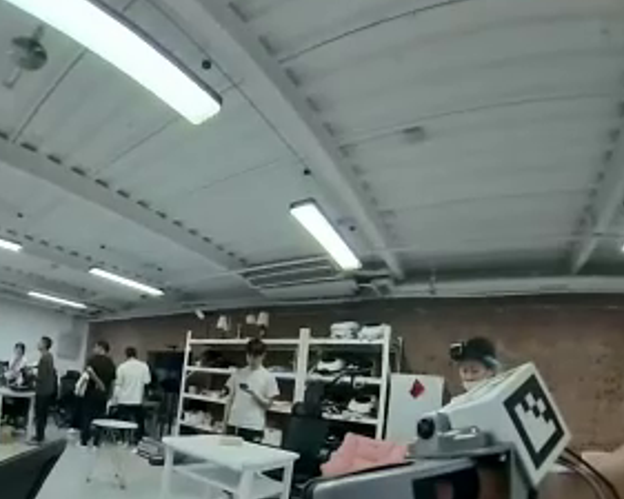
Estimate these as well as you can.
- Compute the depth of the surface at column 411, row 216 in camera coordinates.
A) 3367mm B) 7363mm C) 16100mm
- A) 3367mm
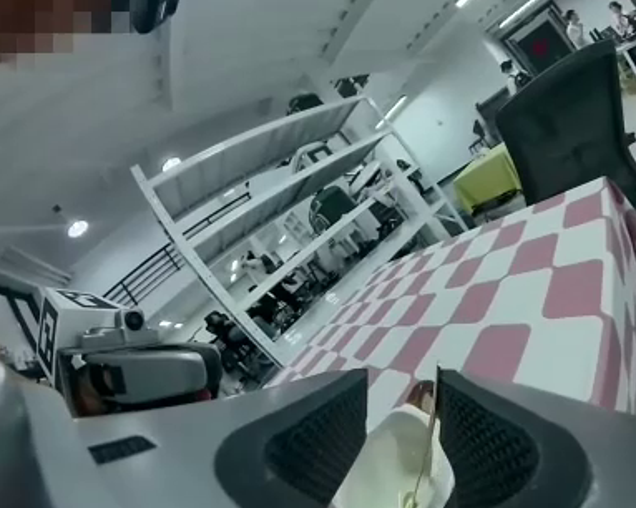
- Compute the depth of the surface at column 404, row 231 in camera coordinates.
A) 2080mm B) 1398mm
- A) 2080mm
